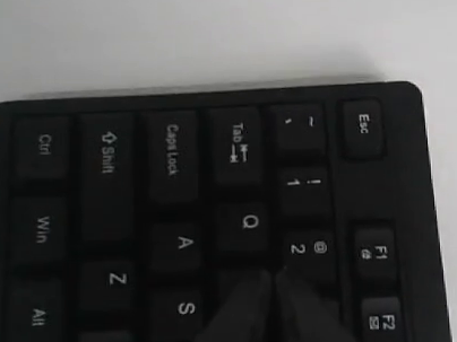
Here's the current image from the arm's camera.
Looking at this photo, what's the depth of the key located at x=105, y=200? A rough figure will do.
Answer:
16 cm
